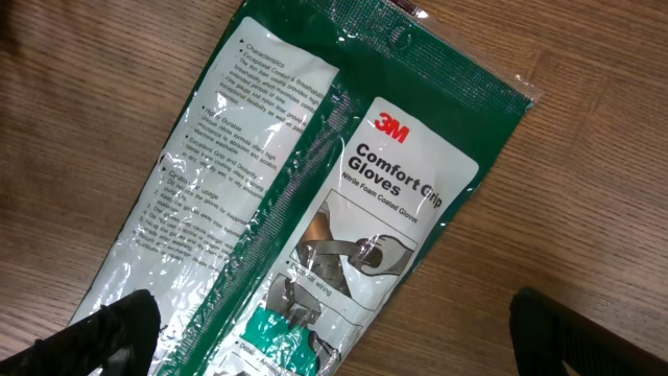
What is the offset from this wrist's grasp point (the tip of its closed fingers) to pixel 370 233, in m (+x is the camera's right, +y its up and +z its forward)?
(0.017, 0.013, 0.062)

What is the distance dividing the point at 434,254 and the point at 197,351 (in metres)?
0.128

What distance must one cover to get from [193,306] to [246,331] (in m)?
0.028

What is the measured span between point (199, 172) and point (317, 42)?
0.266ft

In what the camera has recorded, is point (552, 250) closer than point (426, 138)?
No

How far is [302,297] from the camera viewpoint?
160 mm

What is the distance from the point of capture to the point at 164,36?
0.164m

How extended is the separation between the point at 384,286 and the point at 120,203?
13.9cm

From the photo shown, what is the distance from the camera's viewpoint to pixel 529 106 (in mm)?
166

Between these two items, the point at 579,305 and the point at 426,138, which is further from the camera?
the point at 579,305

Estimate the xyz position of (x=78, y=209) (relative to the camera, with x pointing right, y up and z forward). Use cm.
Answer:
(-13.1, -1.0, 17.2)

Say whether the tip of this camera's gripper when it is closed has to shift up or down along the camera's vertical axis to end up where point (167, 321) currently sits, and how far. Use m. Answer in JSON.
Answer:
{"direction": "down", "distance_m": 0.030}

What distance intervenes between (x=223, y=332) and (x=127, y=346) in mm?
89

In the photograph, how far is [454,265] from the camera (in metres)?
0.177

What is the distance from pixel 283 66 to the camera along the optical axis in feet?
0.504

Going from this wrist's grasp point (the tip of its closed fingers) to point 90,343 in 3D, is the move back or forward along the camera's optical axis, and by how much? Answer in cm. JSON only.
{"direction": "back", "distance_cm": 2.7}

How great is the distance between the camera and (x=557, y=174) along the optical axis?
0.172 metres

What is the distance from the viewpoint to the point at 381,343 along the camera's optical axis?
18.1 cm

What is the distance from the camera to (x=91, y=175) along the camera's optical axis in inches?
6.72

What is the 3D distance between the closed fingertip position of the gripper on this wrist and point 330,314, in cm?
7.0

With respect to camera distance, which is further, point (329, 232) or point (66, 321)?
point (66, 321)

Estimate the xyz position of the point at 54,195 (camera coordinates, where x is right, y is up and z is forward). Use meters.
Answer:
(-0.143, -0.003, 0.171)

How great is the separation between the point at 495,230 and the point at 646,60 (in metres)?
0.111

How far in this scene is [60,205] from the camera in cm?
17.2

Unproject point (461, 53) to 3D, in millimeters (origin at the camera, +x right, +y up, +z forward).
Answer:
(60, 64, 158)
